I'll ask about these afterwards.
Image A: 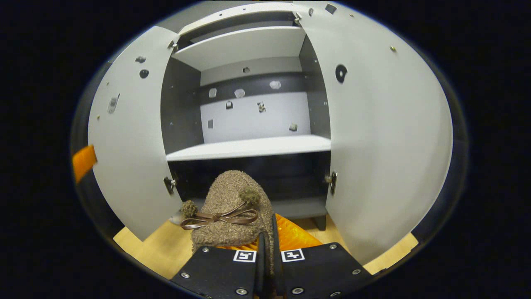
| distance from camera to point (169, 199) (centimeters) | 31.5 |
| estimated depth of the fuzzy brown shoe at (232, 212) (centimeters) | 12.0 |
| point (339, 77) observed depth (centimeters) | 18.2 |
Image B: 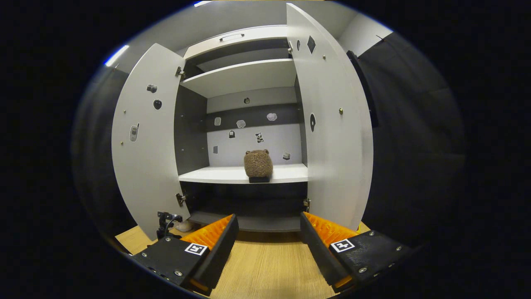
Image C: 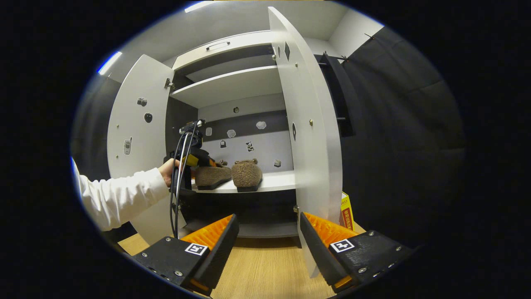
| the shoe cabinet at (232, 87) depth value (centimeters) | 52.4 |
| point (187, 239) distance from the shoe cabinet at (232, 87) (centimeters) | 62.2 |
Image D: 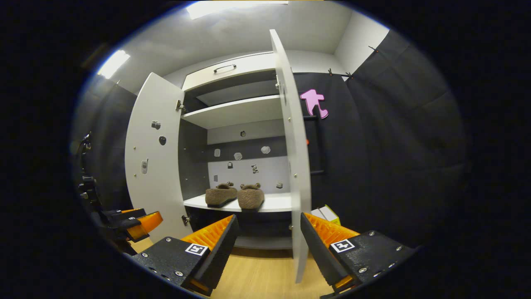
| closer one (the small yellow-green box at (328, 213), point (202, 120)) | small yellow-green box at (328, 213) |
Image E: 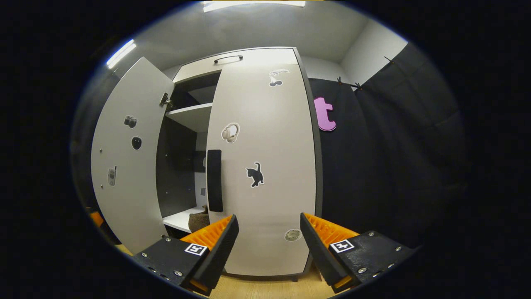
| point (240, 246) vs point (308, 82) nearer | point (240, 246) |
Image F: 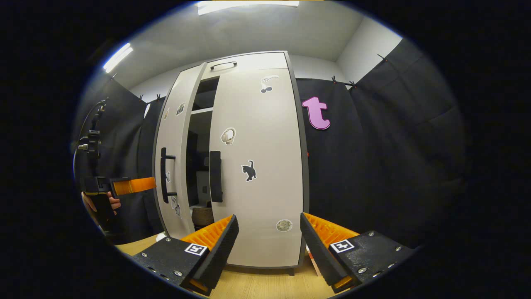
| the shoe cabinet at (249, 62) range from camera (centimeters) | 42.2 |
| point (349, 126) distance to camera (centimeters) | 79.6 |
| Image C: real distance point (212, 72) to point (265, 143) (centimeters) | 54.4 |
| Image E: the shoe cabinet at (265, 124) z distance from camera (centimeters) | 31.2 |
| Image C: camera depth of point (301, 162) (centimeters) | 24.8 |
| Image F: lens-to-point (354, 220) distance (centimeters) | 66.4 |
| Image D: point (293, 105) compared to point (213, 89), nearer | point (293, 105) |
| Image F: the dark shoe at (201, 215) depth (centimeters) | 35.8 |
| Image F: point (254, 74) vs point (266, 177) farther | point (254, 74) |
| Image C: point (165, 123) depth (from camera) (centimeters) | 42.2 |
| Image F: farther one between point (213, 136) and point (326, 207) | point (326, 207) |
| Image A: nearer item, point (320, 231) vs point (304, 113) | point (320, 231) |
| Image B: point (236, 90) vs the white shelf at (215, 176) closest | white shelf at (215, 176) |
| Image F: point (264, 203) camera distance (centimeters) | 32.9 |
